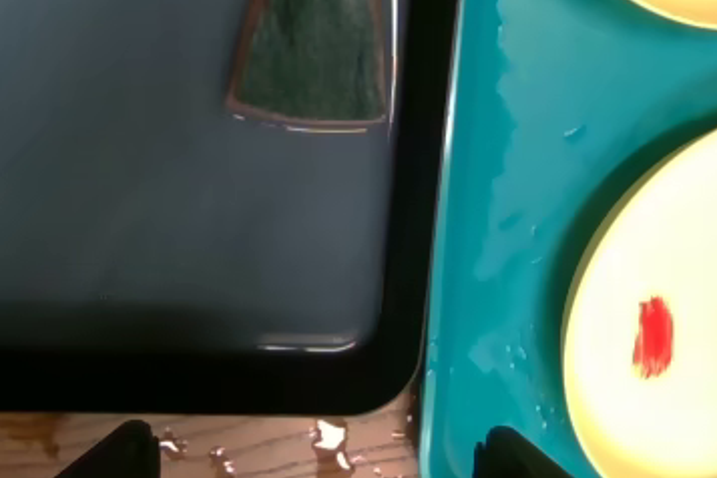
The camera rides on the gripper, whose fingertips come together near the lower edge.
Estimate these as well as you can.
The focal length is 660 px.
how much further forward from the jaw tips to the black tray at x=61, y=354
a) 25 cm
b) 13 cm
b
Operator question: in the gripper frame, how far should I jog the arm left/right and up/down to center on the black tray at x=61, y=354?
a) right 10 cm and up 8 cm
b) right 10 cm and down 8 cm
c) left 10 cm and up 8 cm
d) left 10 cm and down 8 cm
d
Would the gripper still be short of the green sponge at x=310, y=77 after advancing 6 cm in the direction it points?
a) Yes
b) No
a
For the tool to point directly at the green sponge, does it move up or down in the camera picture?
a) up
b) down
a
